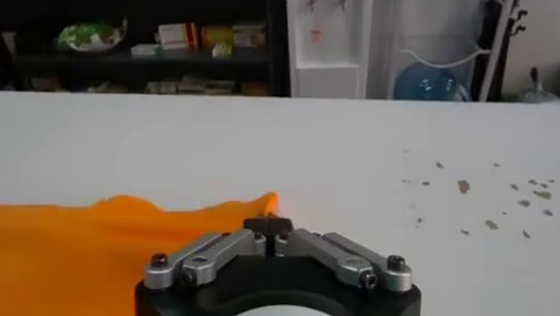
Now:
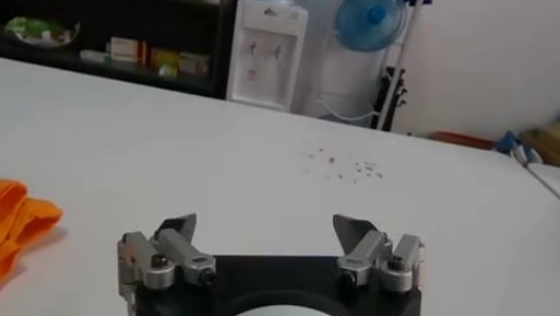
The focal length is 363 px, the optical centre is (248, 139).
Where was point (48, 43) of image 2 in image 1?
[99, 46]
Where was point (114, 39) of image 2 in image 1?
[161, 28]
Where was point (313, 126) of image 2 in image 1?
[416, 116]
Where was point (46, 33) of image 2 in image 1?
[94, 37]
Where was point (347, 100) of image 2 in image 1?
[442, 41]
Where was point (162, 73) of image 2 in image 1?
[215, 55]
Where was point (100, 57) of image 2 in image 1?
[151, 50]
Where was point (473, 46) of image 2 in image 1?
out of view
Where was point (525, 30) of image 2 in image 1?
out of view
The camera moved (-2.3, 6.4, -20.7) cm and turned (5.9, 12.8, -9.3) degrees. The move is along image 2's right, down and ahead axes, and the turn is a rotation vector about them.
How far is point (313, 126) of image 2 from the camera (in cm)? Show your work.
Match in image 1: (416, 116)
Lens distortion: small
Without the rotation = (416, 116) rotated by (-5.9, -12.8, 9.3) degrees = (324, 173)
Shift in y = 173 - 126 = 47 px
Pixels from centre = 173 - 139 = 34 px
Depth = (focal length * move down - pixels from centre * move ahead) / shift = (363 * 6.4 - 34 * (-20.7)) / 47 = (2323.2 - (-703.8)) / 47 = 3027 / 47 = 64.4 cm
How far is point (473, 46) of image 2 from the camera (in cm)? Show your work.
Match in image 1: out of view, so can't triangulate
Estimated depth ≈ 178.1 cm
